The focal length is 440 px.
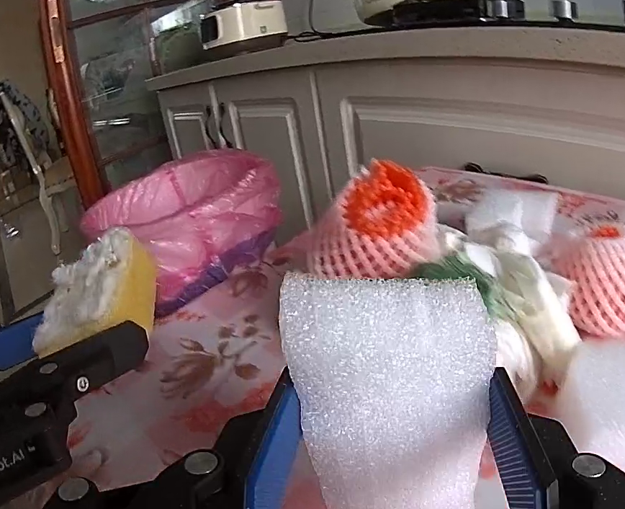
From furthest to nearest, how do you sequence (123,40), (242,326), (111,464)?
(123,40), (242,326), (111,464)

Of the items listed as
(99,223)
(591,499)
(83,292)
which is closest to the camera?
(591,499)

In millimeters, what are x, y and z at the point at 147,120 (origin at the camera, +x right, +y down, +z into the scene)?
(-618, -487, 1509)

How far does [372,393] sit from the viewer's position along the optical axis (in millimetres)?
118

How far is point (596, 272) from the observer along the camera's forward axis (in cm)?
24.4

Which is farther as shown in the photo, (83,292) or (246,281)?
(246,281)

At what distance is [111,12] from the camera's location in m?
1.276

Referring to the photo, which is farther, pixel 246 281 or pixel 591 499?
pixel 246 281

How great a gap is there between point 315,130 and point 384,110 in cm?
18.4

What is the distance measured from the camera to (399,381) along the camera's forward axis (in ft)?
0.384

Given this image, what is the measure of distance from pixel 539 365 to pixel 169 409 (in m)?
0.249

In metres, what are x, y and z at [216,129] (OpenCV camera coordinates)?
(-0.257, -0.321, 1.111)

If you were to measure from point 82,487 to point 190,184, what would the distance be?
58.6 cm

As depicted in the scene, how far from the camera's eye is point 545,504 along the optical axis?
6.1 centimetres

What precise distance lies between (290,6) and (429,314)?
1685mm

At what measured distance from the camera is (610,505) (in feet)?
0.176

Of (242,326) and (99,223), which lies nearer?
(242,326)

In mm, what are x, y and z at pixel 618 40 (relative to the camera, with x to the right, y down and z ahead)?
(317, -240, 356)

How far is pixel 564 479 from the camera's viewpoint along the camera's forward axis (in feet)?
0.215

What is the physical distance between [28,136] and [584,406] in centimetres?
284.7

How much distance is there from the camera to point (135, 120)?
1.476m

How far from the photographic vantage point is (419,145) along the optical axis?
26.53 inches

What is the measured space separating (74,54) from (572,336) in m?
1.569
